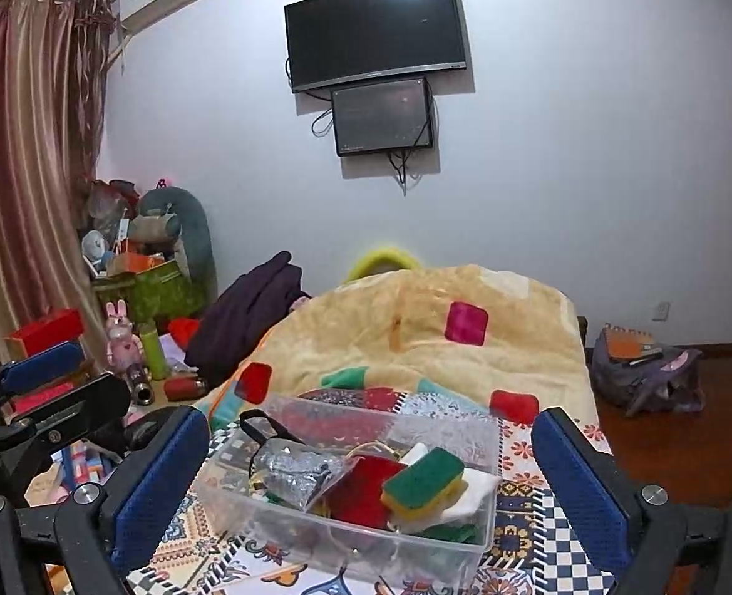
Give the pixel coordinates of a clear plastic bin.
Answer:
(278, 509)

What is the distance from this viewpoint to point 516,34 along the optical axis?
1.196 m

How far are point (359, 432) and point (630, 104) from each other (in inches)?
62.76

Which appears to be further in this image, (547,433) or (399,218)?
(399,218)

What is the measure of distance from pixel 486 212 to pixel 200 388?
123.1 cm

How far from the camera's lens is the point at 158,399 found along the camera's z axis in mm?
975

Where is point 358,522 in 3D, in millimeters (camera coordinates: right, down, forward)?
(-7, 190, 288)

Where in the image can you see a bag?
(641, 372)

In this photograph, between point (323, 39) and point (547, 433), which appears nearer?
point (547, 433)

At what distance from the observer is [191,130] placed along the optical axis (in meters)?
1.708

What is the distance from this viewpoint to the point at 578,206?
1.373 m

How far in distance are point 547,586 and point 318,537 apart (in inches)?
8.08

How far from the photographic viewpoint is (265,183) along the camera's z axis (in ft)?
5.601

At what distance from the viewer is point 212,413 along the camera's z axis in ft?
2.346

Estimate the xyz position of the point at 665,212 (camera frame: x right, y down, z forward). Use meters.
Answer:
(1.269, -0.370, 1.250)

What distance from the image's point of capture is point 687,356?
40.92 inches

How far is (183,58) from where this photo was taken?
5.196ft

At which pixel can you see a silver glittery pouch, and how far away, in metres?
(290,472), 0.303 metres

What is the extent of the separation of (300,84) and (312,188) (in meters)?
0.470

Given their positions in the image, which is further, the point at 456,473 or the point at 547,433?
the point at 456,473
